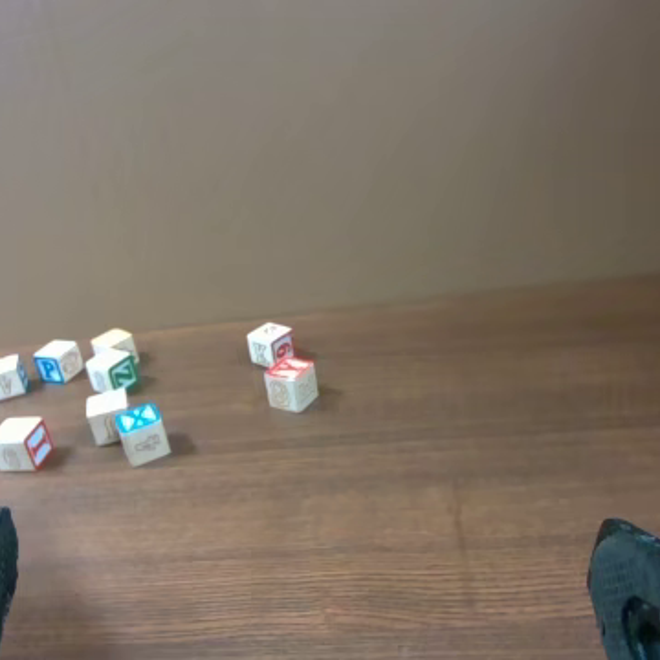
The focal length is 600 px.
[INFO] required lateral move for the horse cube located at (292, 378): left
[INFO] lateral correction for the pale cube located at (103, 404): left
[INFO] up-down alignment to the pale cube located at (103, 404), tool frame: down by 6.8 inches
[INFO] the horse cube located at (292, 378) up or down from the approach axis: down
